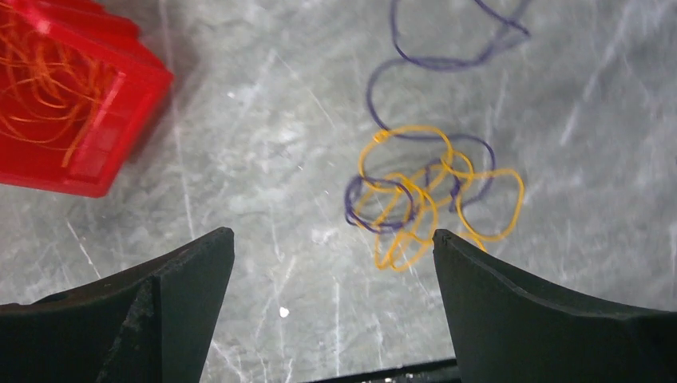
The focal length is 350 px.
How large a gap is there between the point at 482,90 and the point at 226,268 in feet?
0.593

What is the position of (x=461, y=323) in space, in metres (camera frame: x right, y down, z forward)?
(0.037, 0.043, 0.110)

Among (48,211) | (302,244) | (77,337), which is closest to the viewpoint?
(77,337)

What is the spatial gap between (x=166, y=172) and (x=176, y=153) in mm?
21

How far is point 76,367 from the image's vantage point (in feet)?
0.205

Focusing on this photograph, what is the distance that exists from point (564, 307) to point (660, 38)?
21.2 centimetres

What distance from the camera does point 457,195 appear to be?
23.7 centimetres

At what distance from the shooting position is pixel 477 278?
9.7 centimetres

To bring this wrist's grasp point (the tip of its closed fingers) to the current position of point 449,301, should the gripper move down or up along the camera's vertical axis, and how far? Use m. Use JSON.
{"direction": "down", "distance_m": 0.021}

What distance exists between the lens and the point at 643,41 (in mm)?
192

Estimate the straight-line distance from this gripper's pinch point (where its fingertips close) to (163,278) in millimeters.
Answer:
72

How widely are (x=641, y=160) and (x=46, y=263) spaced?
50.5 cm

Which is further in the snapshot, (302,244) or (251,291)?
(251,291)

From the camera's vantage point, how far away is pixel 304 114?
0.245m

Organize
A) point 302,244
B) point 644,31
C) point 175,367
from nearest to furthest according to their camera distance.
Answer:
point 175,367
point 644,31
point 302,244

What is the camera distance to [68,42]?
19.0 cm

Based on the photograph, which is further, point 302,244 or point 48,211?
point 48,211

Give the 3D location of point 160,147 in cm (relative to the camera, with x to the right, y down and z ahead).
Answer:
(-14.8, -3.4, 27.7)

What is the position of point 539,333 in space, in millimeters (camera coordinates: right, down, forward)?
(37, 27, 66)

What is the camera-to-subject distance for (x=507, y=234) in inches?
9.34

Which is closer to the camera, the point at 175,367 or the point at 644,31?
the point at 175,367

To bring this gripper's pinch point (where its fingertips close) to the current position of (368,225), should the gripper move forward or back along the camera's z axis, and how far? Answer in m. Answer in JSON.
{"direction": "forward", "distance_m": 0.108}

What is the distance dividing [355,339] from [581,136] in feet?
0.728

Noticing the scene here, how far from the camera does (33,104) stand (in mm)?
261

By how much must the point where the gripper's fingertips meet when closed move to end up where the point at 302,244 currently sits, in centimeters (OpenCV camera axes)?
(-2.8, 2.4, 12.4)

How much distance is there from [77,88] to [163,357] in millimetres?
264

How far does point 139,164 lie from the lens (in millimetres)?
286
